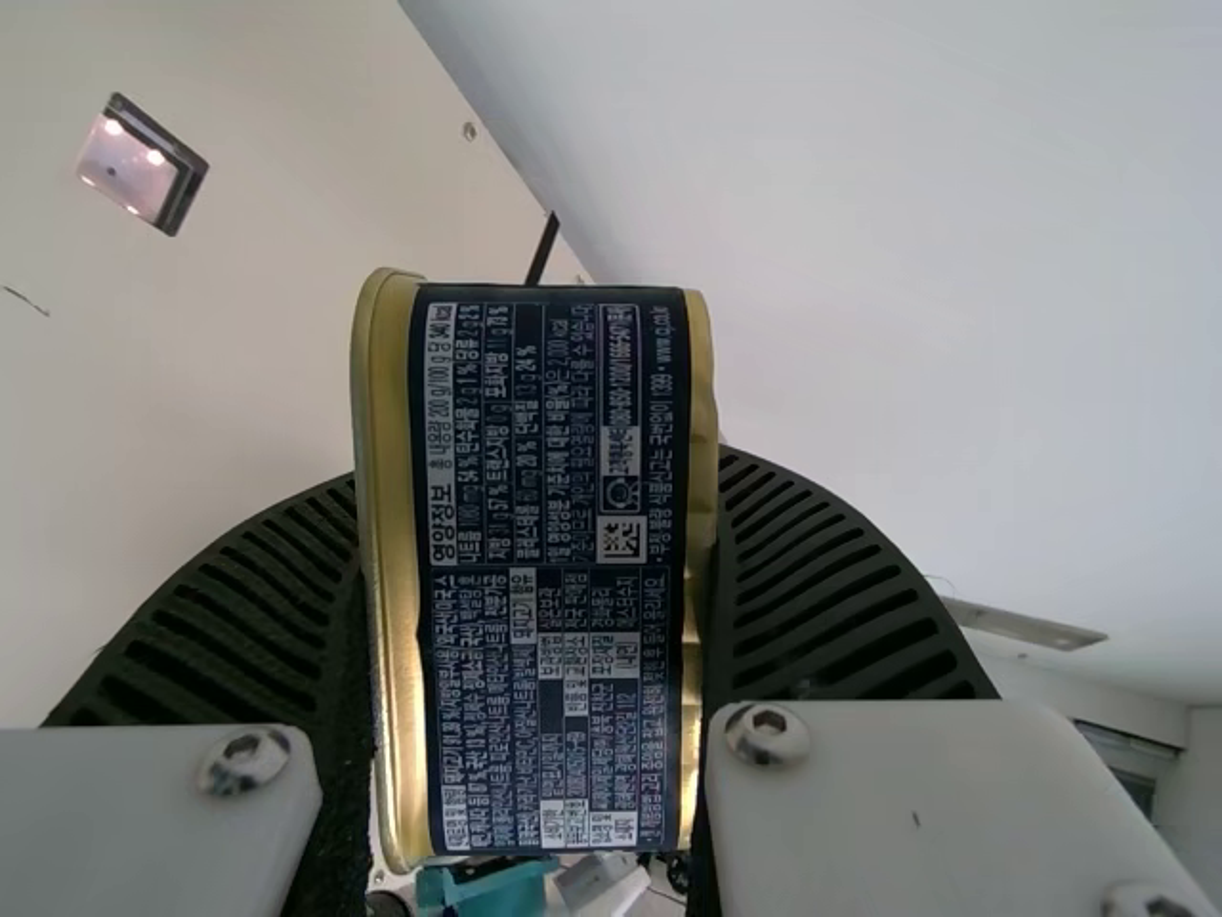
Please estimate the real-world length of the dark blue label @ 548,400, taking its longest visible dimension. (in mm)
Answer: 80 millimetres
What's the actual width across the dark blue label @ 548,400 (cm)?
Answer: 3.5 centimetres
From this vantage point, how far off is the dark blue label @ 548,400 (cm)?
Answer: 9.8 centimetres
